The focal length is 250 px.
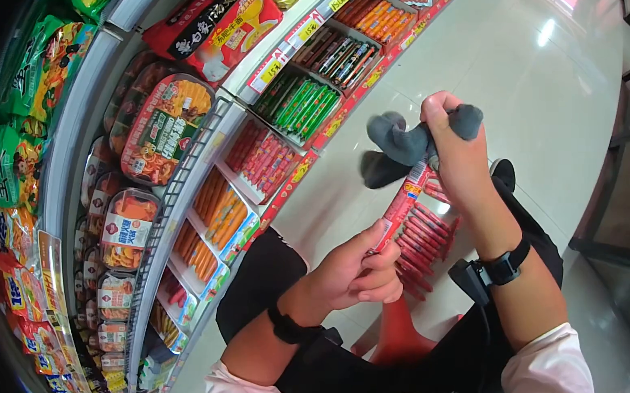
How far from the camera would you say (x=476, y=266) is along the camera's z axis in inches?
9.97

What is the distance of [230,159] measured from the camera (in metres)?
0.821

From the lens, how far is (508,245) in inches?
8.52

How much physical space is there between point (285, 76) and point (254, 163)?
11.72 inches

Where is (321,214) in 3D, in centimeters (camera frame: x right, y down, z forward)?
(2.5, 6.7, 94.0)

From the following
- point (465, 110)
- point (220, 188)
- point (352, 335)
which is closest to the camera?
point (465, 110)

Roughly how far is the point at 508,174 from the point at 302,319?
2.767 ft

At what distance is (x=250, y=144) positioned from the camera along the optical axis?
0.805 metres

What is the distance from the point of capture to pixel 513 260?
211 millimetres

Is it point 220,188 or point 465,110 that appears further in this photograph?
point 220,188

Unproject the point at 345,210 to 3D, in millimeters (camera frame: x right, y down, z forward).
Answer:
(111, 51, 906)

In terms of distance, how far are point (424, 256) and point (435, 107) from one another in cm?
71.2

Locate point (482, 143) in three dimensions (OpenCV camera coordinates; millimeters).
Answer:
(171, -56, 210)

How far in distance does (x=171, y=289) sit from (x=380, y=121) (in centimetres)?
114.0

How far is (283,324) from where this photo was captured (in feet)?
0.979

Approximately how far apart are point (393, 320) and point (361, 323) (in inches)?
9.96

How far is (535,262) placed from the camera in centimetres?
20.6

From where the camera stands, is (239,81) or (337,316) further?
(337,316)

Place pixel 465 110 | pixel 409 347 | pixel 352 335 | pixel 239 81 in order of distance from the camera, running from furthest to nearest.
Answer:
pixel 352 335
pixel 409 347
pixel 239 81
pixel 465 110

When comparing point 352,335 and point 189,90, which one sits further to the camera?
point 352,335

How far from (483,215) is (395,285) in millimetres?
128

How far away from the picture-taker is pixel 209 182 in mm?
828

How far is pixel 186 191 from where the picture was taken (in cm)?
47.9
